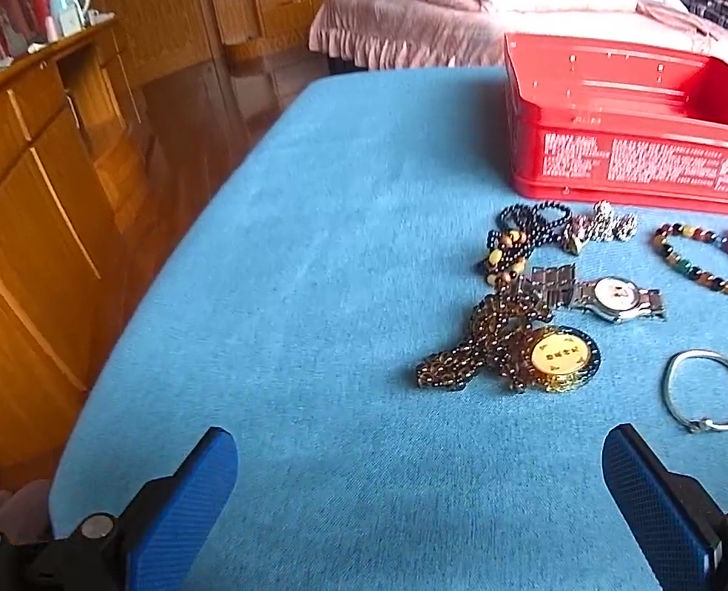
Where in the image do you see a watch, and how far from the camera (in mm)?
(616, 301), 198 mm

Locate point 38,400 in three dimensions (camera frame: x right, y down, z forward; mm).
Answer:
(-585, 180, 637)

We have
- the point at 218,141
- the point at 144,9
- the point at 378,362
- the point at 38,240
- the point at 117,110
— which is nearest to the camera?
the point at 378,362

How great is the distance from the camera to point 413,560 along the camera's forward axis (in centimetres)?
13.9

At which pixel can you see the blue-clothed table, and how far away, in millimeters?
(346, 313), 233 millimeters

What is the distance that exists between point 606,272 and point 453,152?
16.7cm

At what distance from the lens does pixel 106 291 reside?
1071 mm

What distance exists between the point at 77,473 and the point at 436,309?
0.203 m

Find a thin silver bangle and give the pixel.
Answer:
(706, 391)

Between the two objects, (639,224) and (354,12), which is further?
(354,12)

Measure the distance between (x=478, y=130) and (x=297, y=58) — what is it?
10.204 ft

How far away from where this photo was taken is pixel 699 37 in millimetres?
971

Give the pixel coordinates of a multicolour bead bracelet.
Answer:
[705,254]

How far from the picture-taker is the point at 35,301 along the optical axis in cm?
70.0

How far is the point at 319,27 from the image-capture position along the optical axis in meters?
2.098

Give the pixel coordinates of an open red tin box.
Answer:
[657, 143]

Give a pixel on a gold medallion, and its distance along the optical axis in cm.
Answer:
(557, 358), 18.3 cm

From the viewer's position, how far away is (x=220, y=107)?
7.640ft

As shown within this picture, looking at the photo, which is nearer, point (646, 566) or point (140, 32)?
point (646, 566)

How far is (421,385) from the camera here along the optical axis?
0.628 feet

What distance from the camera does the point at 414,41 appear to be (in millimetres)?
1260

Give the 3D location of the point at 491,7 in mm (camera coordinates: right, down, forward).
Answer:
(317, -773, 1002)

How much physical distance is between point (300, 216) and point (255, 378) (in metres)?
0.134
